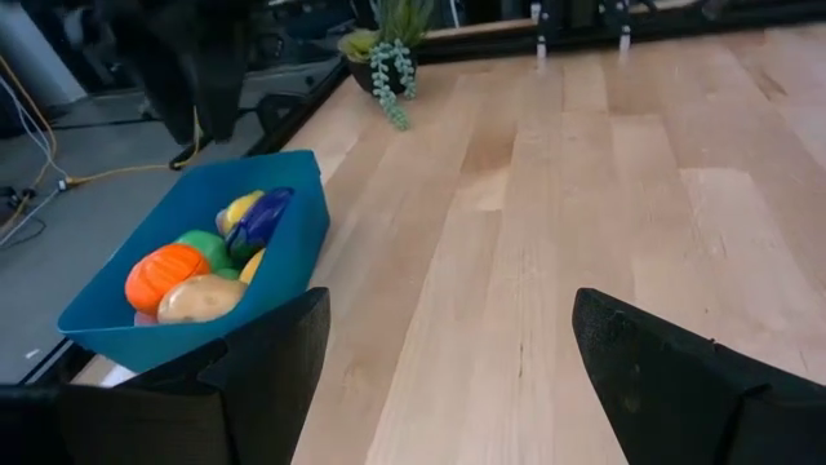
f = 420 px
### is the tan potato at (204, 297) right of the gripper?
no

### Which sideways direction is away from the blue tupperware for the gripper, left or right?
right

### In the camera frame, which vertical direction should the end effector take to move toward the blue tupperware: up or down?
down

